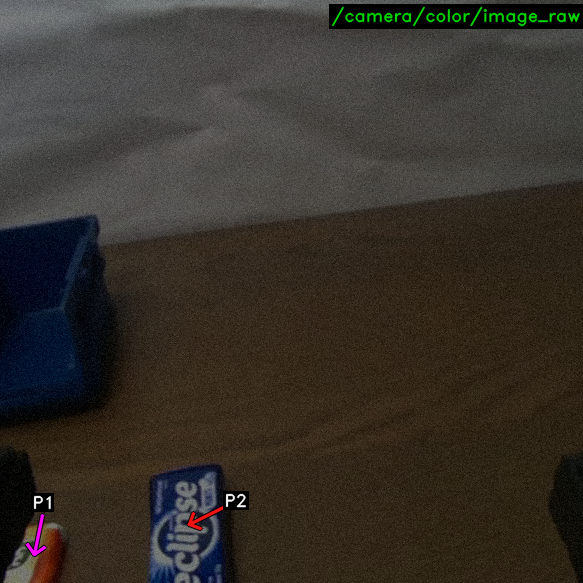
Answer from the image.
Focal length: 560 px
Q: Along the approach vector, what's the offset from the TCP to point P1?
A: 3.8 inches.
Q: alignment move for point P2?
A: Left: 2.1 inches and down: 6.1 inches.
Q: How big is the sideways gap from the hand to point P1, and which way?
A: Left: 5.0 inches.
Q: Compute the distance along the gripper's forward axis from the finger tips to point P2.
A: 4.2 inches.
